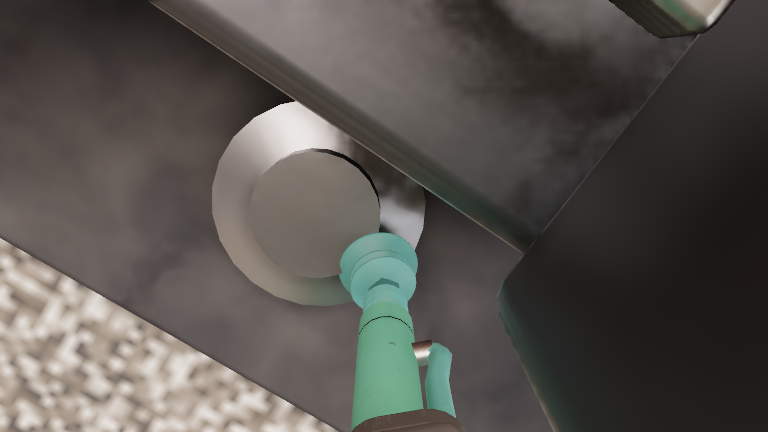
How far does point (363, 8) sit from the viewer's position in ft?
0.460

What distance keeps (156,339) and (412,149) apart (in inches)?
7.21

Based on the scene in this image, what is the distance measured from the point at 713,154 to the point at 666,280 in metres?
0.029

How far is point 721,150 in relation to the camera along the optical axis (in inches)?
4.13

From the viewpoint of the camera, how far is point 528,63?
0.473ft

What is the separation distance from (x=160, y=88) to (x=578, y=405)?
196mm

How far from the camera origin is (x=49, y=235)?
0.235 metres

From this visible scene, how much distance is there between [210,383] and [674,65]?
0.799 ft

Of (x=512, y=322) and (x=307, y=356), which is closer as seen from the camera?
(x=512, y=322)

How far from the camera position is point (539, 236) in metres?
0.156

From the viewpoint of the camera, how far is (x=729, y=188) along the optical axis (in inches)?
3.81

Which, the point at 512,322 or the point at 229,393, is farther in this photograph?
the point at 229,393

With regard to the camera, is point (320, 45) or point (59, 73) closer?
point (320, 45)

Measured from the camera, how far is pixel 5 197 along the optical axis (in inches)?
9.05

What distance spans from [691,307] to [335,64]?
0.102 metres

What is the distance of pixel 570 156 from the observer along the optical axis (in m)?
0.151

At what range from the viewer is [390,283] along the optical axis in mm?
199

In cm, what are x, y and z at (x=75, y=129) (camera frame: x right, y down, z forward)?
(-12.9, -3.6, 22.2)

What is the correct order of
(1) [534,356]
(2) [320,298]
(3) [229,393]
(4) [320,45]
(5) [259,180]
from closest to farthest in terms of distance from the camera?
(1) [534,356] < (4) [320,45] < (5) [259,180] < (2) [320,298] < (3) [229,393]

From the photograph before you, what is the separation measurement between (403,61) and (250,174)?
3.84 inches

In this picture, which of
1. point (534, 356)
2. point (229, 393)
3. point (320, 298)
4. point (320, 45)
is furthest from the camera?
point (229, 393)

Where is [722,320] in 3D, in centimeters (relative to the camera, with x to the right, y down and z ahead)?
(5.2, 1.6, 8.2)

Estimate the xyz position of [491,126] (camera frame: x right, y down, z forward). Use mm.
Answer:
(30, -25, 149)
